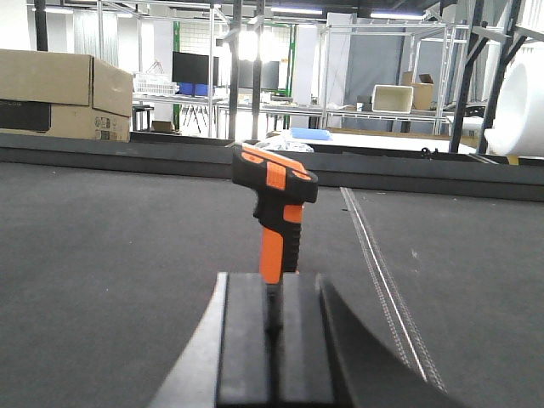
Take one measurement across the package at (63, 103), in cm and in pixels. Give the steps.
Real size ≈ 20.8 cm
Endpoints: (62, 136), (67, 54)
Apparent size = √((67 − 62)² + (136 − 54)²) = 82 px
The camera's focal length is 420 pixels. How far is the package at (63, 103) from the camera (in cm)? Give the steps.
Depth = focal length × real size ÷ apparent size = 420 × 20.8 ÷ 82 = 106.5 cm
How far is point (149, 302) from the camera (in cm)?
46.4
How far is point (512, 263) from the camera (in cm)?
63.1
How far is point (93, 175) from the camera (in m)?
1.026
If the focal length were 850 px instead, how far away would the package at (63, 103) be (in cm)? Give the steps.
Depth = focal length × real size ÷ apparent size = 850 × 20.8 ÷ 82 = 215.6 cm
